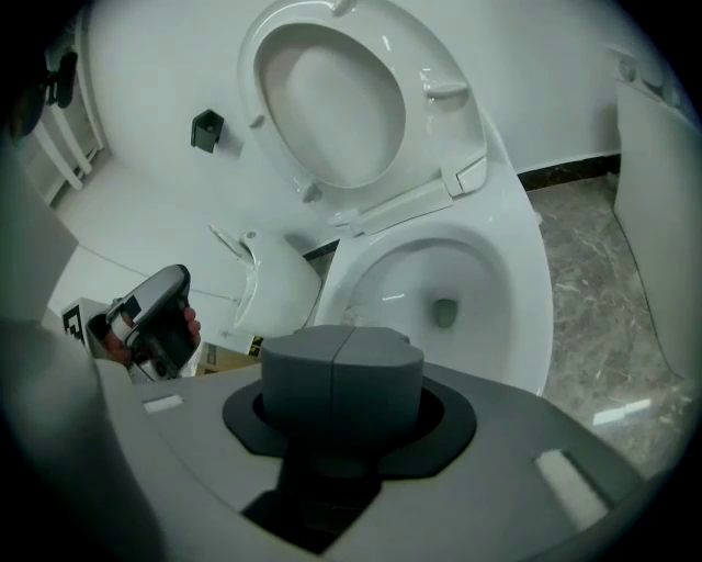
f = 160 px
Prompt: From the camera, how far is point (222, 208)?
Response: about 39.8 inches

Prompt: From the camera, how far is point (321, 312)?
Response: about 12.7 inches

Prompt: From the camera, how far is point (377, 247)?
Response: about 12.8 inches

